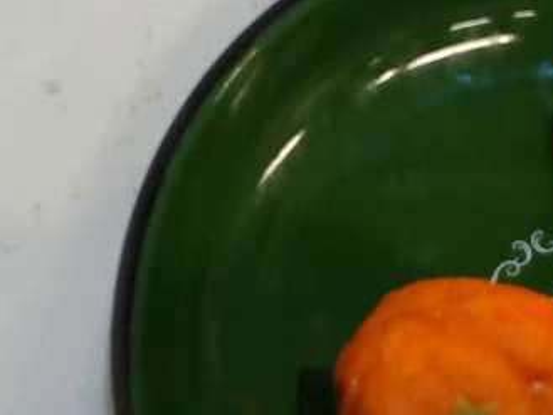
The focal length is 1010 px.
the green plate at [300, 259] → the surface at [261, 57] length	5.3 centimeters
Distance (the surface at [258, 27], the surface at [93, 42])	5.5 centimeters
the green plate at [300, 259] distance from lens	26.6 centimeters
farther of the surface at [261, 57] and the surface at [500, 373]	the surface at [261, 57]
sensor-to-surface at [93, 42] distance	29.1 centimeters
